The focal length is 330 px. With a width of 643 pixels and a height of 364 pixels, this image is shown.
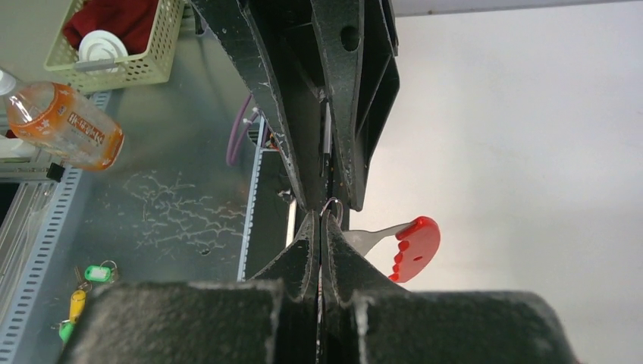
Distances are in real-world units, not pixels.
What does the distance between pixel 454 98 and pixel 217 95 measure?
17.12 inches

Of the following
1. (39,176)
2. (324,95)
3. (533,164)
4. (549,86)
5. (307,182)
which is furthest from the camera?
(39,176)

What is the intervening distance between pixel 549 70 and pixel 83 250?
844mm

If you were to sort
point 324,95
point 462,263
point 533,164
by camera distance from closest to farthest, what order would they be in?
1. point 324,95
2. point 462,263
3. point 533,164

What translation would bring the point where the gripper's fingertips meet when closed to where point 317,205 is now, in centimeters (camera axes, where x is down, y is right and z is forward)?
(-0.5, -0.2, 1.9)

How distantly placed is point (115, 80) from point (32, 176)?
23.1 cm

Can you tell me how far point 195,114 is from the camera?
24.32 inches

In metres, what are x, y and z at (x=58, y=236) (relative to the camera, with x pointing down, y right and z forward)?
(0.094, -0.458, 0.557)

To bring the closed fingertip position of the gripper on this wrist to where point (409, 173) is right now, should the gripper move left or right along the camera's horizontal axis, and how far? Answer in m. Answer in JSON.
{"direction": "right", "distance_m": 0.136}

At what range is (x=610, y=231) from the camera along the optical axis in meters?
0.446

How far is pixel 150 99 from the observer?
0.649 meters

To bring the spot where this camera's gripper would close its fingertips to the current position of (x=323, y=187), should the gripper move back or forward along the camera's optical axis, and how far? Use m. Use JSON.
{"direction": "forward", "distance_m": 0.021}

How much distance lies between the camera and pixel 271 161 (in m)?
0.555

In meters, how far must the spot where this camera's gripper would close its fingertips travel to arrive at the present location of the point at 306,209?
0.015

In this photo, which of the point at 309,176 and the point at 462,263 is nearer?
the point at 309,176

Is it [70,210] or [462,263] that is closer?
[462,263]

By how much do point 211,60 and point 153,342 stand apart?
724 mm

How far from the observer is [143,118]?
2.071 ft

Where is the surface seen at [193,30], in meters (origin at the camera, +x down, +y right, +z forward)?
(-0.331, -0.285, 0.710)

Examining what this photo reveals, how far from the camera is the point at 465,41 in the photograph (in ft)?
1.983

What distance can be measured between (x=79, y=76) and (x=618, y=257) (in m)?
0.935

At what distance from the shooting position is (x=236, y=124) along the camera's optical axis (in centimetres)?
58.6

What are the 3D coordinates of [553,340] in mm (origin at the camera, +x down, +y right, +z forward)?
(15, 21, 30)

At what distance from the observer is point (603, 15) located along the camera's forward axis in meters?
0.583

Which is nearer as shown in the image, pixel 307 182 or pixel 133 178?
pixel 307 182

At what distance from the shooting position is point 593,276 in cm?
42.8

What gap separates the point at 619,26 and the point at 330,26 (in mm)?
714
